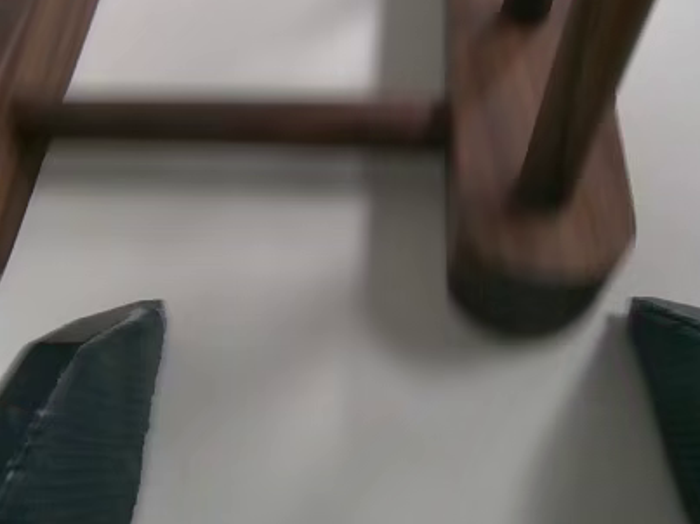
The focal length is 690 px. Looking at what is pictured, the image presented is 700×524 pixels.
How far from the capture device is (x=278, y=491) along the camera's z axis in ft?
0.299

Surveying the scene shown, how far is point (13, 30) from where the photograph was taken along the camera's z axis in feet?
0.390

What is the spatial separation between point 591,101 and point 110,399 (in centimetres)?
6.4

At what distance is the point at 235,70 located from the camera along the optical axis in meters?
0.133

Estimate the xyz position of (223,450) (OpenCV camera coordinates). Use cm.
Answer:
(-1.7, 2.6, 9.4)

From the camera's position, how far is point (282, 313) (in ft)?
0.340

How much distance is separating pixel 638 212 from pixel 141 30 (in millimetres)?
103

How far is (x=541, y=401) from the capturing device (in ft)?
0.323

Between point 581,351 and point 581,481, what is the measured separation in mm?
19

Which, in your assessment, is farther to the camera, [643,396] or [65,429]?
[643,396]

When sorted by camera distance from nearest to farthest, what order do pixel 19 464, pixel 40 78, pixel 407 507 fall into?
pixel 19 464 < pixel 407 507 < pixel 40 78

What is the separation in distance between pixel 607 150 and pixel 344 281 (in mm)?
43

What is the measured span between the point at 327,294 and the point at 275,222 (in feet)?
0.052

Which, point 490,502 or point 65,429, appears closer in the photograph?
point 65,429

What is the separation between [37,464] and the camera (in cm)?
6.2

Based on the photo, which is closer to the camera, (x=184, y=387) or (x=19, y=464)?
(x=19, y=464)

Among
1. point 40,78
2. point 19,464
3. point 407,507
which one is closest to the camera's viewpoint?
point 19,464

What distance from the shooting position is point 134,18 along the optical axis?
0.144 m

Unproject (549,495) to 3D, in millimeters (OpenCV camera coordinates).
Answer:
(27, 31, 91)

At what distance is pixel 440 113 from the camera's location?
0.111 metres

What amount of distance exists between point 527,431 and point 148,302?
5.8 cm

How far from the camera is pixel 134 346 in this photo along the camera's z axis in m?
0.089

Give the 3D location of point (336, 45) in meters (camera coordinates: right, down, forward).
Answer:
(-0.003, -0.042, 0.135)
